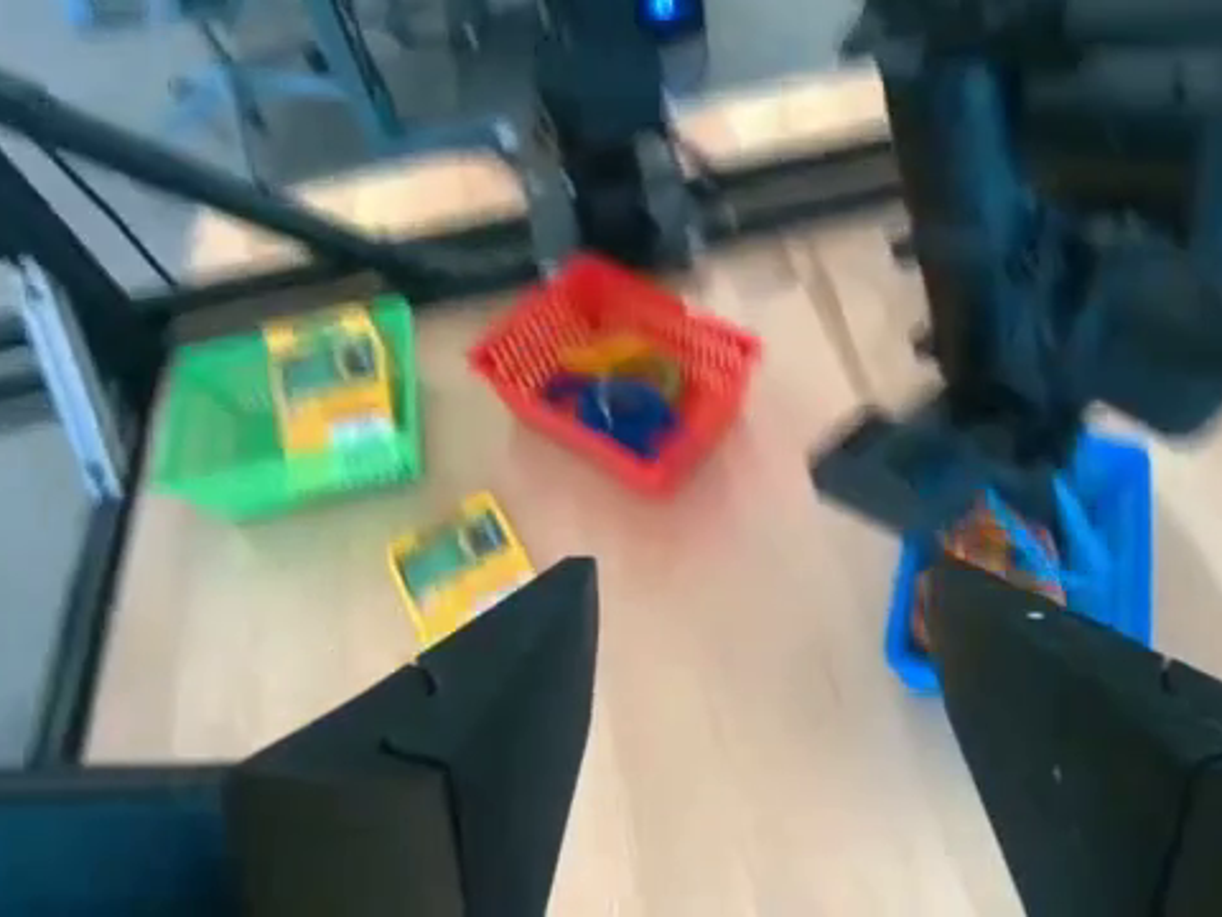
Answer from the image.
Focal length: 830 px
I'm trying to tell which is farther from the camera, the red tray at (594, 301) or the green tray at (227, 472).
red tray
The red tray at (594, 301) — how wide is it in reality (inches)? Just the number.
6.2
